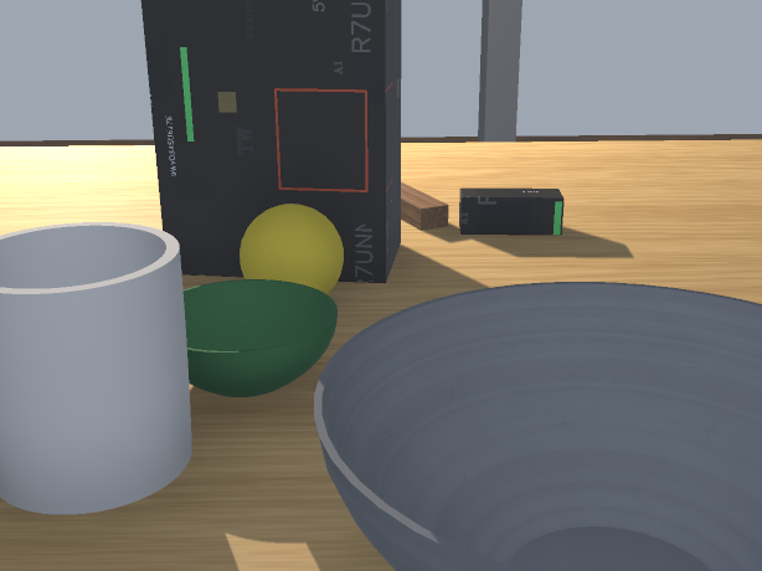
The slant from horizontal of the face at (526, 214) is 90°.
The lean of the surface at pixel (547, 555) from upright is 90°.
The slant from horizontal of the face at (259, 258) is 77°.
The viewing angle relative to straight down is 69°.
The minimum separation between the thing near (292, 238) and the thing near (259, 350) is 2.2 cm.
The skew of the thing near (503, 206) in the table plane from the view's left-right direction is 2°.
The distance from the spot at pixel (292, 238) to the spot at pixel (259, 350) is 11.6 cm.
